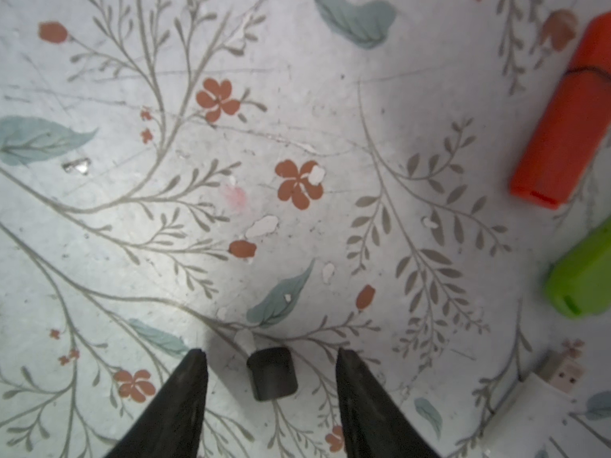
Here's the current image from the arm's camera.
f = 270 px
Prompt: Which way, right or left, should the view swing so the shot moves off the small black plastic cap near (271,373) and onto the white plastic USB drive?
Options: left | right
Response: right

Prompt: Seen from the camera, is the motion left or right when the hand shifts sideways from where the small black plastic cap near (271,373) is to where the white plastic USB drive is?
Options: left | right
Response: right

